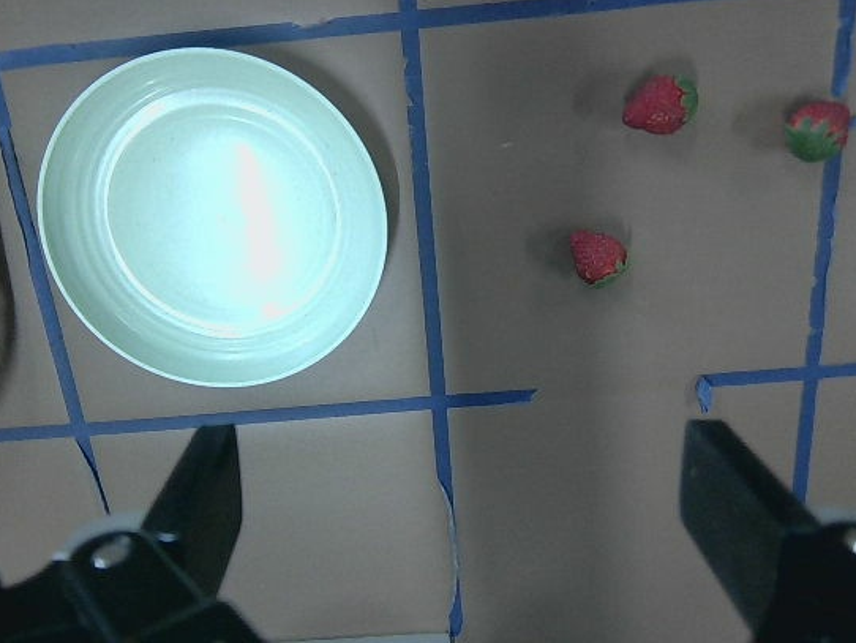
Q: How wide does the plate seen at (212,209) measure?
A: 7.7 inches
Q: How wide does the strawberry seen at (662,106) measure?
A: 1.4 inches
Q: Tell me the distance between the camera and the plate seen at (212,209).
A: 17.1 inches
Q: what is distance of the strawberry seen at (662,106) to the camera
A: 15.3 inches
